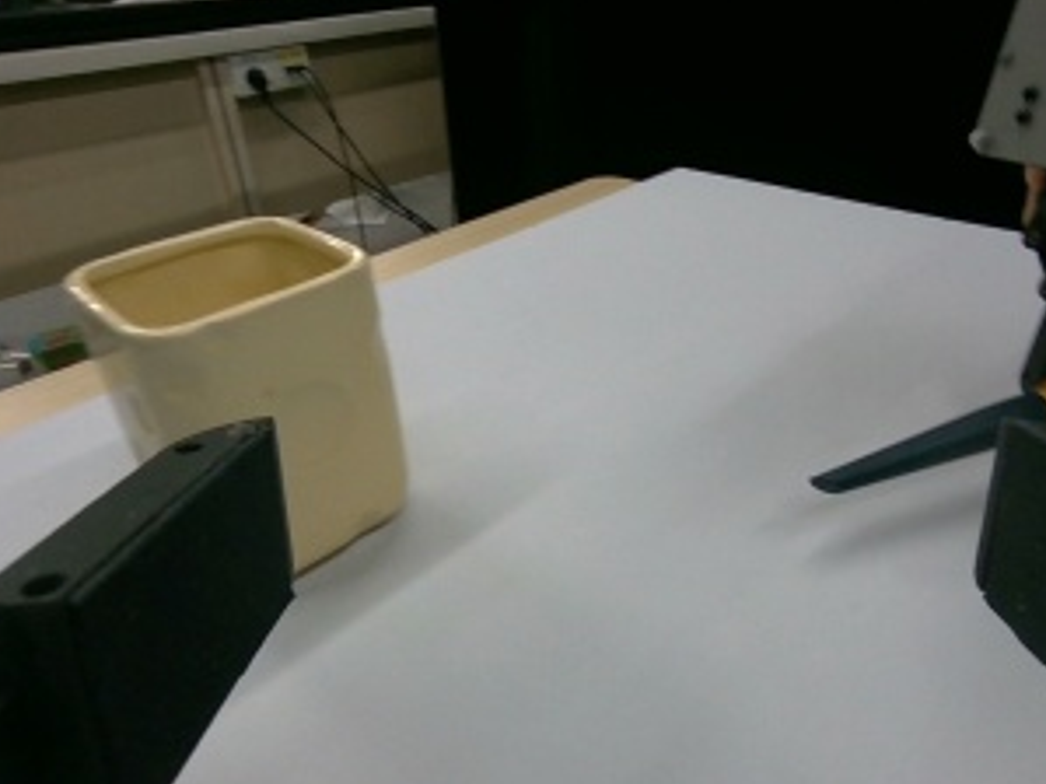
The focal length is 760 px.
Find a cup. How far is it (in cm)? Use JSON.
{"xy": [253, 369], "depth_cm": 22.8}
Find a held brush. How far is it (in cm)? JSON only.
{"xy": [921, 453], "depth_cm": 28.3}
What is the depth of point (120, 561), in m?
0.06
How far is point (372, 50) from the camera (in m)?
1.73
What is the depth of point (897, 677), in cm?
23.4
